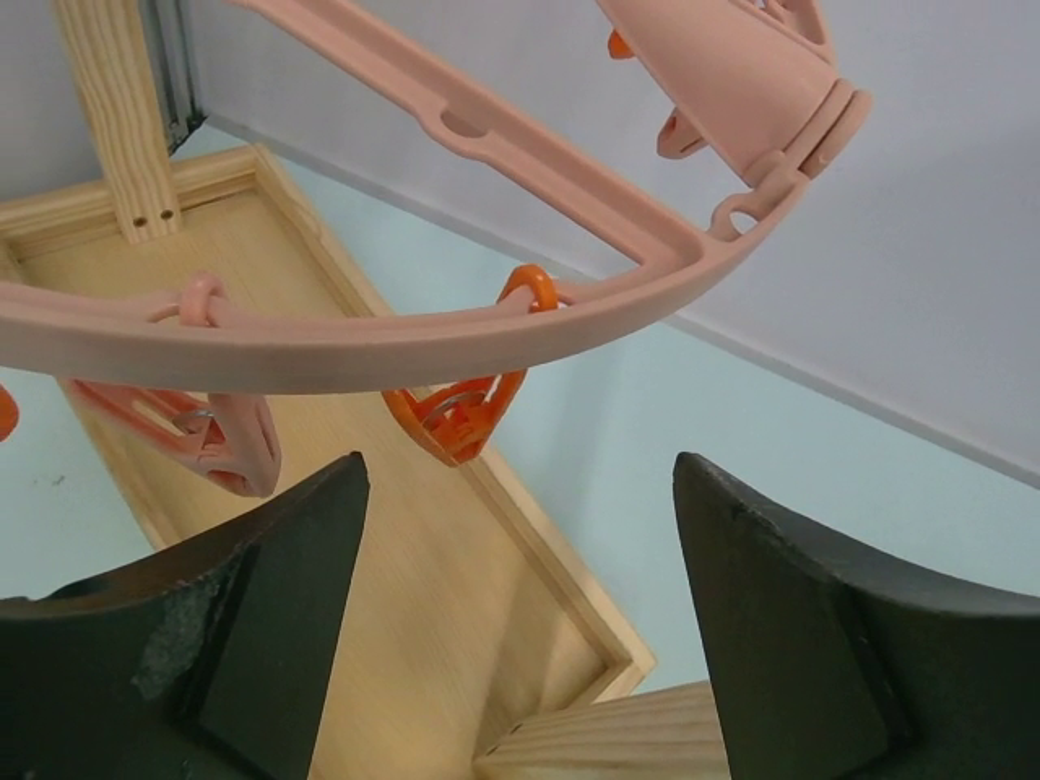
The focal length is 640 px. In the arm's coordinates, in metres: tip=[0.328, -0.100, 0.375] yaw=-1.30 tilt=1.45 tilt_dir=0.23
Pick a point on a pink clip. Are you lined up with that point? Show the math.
Pink clip: at (221, 437)
Spot straight below the gripper: (366, 681)
Offset right in the image ≈ -0.064 m
Offset up in the image ≈ -0.002 m
Image right, in the arm's axes = (cos(yaw), sin(yaw)) = (cos(-1.30), sin(-1.30)) = (0.267, -0.964)
Image up, in the arm's axes = (-sin(yaw), cos(yaw)) = (0.964, 0.267)
Move = offset right · image right + offset up · image up = -0.064 · (0.267, -0.964) + (-0.002) · (0.964, 0.267) = (-0.019, 0.061) m
New position = tip + move = (0.328, -0.100) + (-0.019, 0.061) = (0.309, -0.039) m
Length of the move = √((-0.019)² + 0.061²) = 0.064 m
Lined up (within 0.02 m)? 0.064 ≥ 0.02, so no
